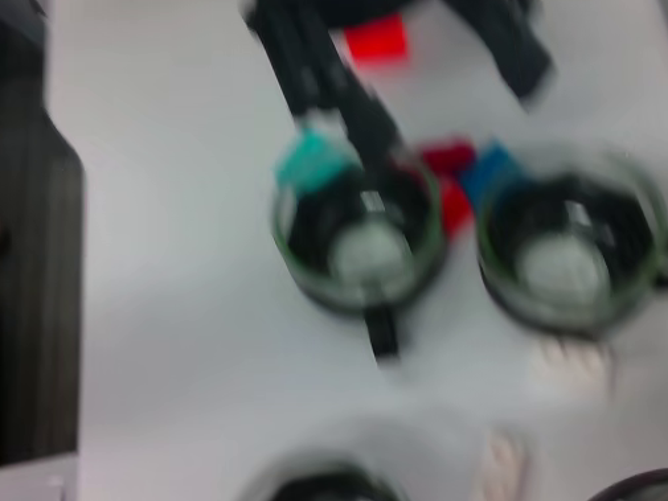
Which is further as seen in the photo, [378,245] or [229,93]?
[229,93]

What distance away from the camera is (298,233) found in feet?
1.24

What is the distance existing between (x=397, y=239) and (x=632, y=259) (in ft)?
0.36

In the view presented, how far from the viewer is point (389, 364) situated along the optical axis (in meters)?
0.37

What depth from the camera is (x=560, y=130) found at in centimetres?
40.7

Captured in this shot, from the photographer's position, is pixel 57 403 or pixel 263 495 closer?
pixel 263 495

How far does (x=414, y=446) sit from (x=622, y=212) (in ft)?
0.45

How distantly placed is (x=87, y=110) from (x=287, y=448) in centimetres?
24.4

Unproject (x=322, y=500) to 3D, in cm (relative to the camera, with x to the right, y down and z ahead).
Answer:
(-0.5, 10.1, 32.5)

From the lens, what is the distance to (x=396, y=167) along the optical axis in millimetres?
377

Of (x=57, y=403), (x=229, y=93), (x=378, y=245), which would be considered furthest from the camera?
(x=57, y=403)

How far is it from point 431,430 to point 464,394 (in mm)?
22

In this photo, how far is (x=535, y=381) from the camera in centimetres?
35.2

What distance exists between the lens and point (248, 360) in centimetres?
38.4

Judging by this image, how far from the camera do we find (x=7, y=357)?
4.293ft

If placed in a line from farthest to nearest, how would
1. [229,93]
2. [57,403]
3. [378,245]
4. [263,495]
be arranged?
1. [57,403]
2. [229,93]
3. [378,245]
4. [263,495]

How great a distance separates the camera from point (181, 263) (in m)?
0.42

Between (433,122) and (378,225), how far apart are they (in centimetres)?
6.7

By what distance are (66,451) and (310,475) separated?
989 mm

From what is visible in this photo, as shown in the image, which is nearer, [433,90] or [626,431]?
[626,431]

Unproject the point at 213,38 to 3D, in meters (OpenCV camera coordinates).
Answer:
(-0.073, -0.128, 0.486)

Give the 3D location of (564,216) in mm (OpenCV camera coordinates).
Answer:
(106, -16, 368)

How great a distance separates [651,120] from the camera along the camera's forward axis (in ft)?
1.31
